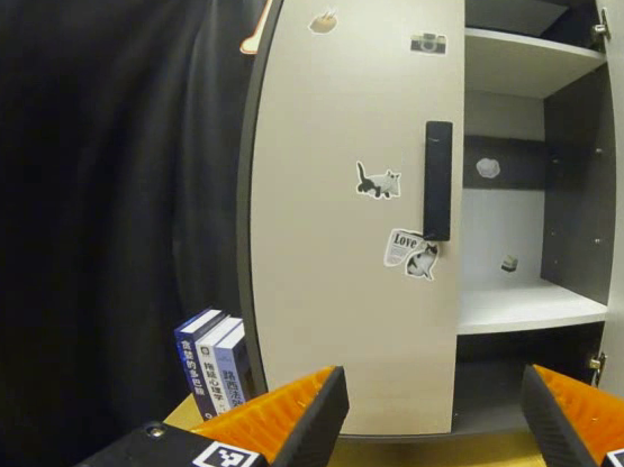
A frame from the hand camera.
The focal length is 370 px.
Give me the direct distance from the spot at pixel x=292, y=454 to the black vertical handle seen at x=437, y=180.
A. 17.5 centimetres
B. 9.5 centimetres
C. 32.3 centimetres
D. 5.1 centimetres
C.

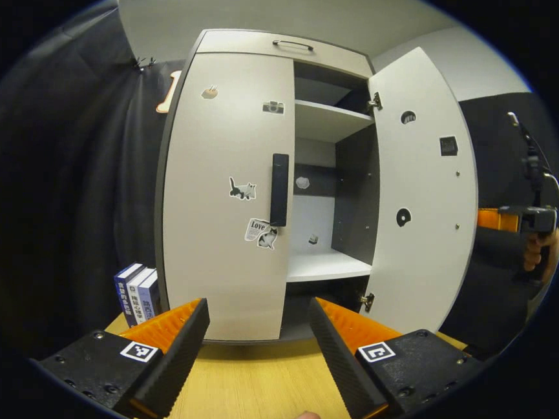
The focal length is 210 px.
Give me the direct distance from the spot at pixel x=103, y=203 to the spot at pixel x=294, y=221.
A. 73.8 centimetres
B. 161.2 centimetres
A.

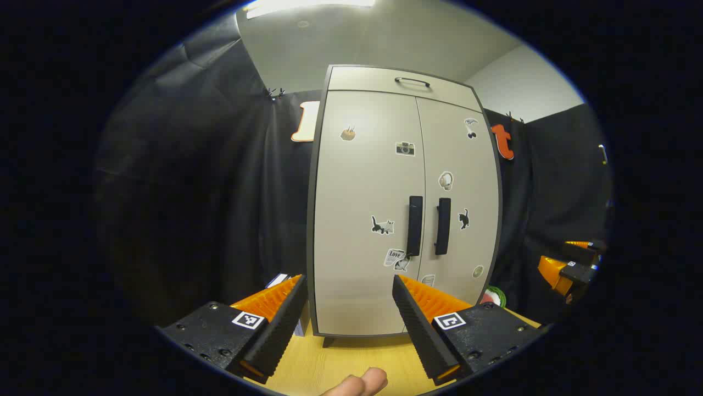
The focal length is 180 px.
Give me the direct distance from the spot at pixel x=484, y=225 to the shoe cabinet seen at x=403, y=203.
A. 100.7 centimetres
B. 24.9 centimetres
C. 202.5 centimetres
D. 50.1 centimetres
B.

